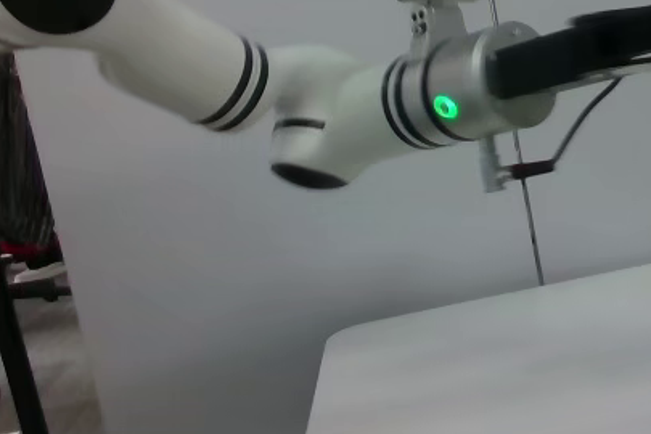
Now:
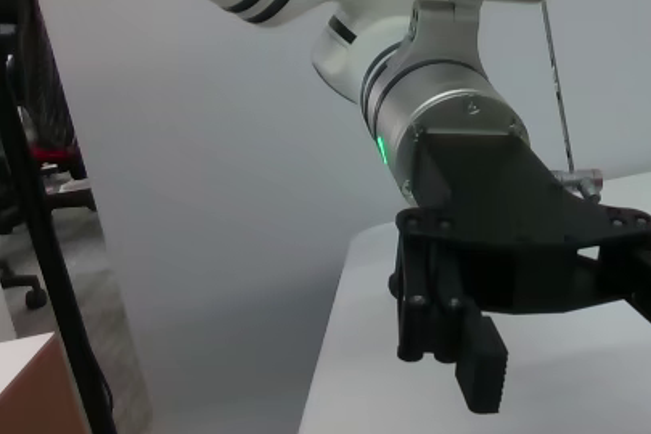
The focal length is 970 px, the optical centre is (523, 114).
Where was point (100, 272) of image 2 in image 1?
[56, 365]
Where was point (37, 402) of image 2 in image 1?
out of view
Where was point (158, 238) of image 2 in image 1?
[135, 340]
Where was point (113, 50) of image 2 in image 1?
[98, 157]
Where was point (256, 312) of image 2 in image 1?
[229, 413]
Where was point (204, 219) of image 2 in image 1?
[181, 320]
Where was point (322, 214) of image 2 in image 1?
[296, 315]
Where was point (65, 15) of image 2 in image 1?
[53, 123]
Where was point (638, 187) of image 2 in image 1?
[603, 286]
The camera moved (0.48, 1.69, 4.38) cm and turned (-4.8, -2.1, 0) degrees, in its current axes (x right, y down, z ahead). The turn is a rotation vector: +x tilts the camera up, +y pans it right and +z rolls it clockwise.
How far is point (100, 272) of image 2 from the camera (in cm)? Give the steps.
Same point in image 1: (56, 365)
Lens distortion: small
Without the rotation = (56, 365) rotated by (4.8, 2.1, 0) degrees = (107, 277)
Shift in x = 107 - 100 = 7 px, too small to triangulate
Estimated depth ≈ 281.6 cm
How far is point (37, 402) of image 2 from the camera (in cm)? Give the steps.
Same point in image 1: out of view, so can't triangulate
Estimated depth ≈ 119.6 cm
